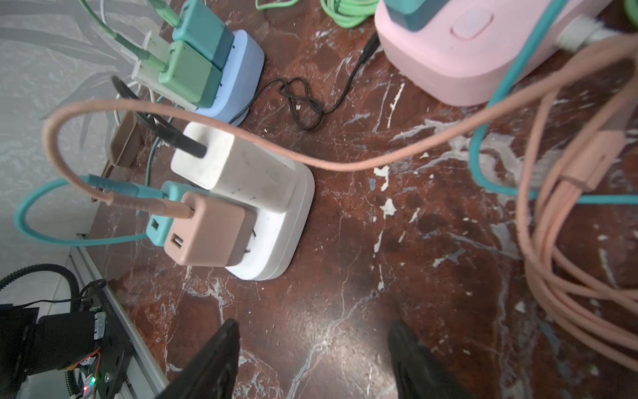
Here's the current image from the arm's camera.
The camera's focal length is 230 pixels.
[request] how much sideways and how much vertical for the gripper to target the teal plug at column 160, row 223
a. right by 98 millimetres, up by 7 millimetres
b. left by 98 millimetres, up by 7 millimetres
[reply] b
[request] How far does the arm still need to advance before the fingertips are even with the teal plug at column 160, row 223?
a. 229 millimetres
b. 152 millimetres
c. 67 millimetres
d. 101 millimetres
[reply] c
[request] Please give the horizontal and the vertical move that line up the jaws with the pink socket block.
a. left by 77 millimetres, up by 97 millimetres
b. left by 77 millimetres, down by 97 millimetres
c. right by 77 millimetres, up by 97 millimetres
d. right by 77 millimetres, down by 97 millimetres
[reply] c
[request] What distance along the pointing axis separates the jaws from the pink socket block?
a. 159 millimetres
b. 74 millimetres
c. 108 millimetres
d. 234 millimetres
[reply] b
